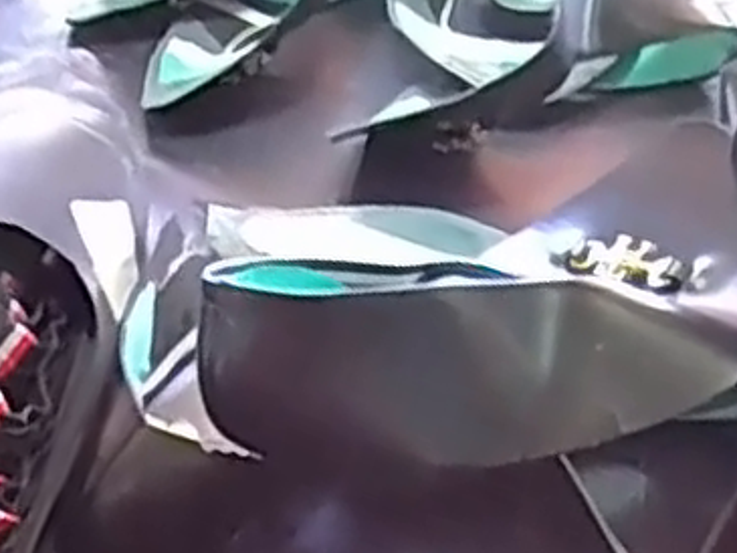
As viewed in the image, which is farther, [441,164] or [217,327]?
[441,164]

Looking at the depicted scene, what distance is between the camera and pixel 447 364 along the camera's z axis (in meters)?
0.422

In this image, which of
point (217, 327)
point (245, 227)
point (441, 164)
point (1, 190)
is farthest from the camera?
point (441, 164)

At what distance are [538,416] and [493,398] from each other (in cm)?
1.5

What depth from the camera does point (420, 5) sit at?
0.816m

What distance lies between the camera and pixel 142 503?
448mm

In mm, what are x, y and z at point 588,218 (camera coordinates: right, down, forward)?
(96, -25, 570)

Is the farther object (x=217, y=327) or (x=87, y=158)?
(x=87, y=158)

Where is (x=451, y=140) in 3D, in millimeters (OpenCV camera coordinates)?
(44, -72, 696)

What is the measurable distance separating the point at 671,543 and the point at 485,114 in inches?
11.13

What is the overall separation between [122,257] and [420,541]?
164 millimetres

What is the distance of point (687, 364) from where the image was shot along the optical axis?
431 mm

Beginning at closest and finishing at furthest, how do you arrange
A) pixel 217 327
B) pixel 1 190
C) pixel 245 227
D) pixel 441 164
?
pixel 217 327, pixel 1 190, pixel 245 227, pixel 441 164

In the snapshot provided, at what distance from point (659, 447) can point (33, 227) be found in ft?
0.839

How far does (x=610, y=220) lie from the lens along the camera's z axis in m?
0.567

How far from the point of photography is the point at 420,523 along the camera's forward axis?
482 mm

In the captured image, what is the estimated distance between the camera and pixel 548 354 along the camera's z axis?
42.3 centimetres

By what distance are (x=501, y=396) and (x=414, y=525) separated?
0.083 metres

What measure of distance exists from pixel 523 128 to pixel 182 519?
0.368m

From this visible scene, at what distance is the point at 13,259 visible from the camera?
0.505 meters

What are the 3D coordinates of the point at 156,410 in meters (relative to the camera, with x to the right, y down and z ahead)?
(-0.084, 0.053, 0.526)

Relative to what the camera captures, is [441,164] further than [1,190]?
Yes

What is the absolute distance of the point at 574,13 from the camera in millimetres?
698
